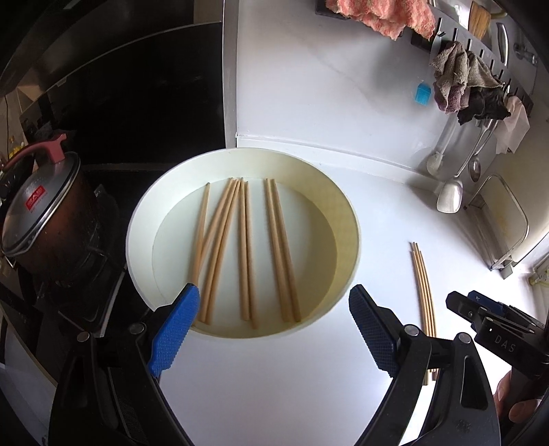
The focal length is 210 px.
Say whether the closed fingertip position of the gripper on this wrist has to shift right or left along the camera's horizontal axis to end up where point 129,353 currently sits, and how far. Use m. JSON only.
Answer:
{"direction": "left", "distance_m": 0.051}

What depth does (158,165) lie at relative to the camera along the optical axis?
406 mm

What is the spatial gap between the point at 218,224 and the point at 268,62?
12.31 inches

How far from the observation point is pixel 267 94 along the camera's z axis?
1.177 ft

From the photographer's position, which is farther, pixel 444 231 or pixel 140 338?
pixel 444 231

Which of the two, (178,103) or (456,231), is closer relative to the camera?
(178,103)

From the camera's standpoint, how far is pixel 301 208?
0.334 m

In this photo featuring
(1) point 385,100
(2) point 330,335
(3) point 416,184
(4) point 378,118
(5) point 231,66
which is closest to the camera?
(2) point 330,335

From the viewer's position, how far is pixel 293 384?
19.8cm

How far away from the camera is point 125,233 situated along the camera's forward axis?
297 millimetres

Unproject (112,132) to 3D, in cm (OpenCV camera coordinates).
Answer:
(-36.9, -22.2, 33.8)

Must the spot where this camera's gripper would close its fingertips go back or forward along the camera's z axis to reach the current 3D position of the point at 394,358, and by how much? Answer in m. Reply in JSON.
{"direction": "back", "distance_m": 0.071}

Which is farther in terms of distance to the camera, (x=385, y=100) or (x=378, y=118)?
(x=378, y=118)

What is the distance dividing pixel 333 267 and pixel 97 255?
33.0cm

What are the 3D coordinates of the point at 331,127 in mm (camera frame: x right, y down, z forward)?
(122, -216, 399)

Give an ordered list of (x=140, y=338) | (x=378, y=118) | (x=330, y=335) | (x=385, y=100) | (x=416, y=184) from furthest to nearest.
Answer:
(x=416, y=184) → (x=378, y=118) → (x=385, y=100) → (x=330, y=335) → (x=140, y=338)

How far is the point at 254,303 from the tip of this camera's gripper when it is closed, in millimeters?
115

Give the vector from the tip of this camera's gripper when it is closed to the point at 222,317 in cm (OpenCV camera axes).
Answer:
(-5.9, 6.5, 9.0)

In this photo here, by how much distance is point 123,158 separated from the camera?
39.6 centimetres

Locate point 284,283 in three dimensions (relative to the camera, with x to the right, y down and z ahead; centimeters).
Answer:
(1.2, 6.6, 25.1)

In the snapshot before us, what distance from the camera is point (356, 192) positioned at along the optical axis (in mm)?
411

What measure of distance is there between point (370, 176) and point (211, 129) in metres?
0.364

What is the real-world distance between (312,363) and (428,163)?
0.502 m

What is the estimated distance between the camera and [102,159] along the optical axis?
39.4 centimetres

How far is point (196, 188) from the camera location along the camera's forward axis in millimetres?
339

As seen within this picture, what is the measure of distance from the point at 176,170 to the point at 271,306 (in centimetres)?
24.0

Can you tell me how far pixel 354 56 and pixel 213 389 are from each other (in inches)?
21.84
